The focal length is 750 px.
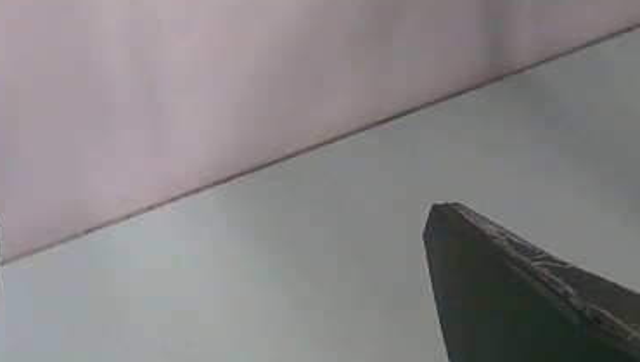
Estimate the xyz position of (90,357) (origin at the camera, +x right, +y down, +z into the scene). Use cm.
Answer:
(-18.3, 14.1, 58.4)

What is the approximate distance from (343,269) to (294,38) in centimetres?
19.5

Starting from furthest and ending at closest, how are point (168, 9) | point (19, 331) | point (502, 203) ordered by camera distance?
point (502, 203) → point (19, 331) → point (168, 9)

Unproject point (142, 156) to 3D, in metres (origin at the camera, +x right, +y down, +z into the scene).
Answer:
(-0.156, -0.021, 0.641)

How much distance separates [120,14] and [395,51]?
10.27 inches

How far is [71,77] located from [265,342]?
254mm

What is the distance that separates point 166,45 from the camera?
1.890 ft

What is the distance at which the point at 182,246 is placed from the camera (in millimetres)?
650

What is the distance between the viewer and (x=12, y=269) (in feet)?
2.115

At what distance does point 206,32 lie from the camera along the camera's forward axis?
0.584 meters

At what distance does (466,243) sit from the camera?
0.131 meters

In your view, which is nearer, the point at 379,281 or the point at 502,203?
the point at 379,281

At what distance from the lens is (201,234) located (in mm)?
659

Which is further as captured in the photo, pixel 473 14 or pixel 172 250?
pixel 473 14

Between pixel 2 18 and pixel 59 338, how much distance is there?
10.36 inches

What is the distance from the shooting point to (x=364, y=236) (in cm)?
64.5

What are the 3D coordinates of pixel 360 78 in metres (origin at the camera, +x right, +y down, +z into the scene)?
(0.035, -0.094, 0.689)

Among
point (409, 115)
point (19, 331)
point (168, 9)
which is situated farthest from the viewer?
point (409, 115)

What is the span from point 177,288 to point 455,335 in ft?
1.668

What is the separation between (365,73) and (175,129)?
0.596ft

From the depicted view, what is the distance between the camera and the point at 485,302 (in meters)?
0.123

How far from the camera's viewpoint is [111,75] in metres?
0.572
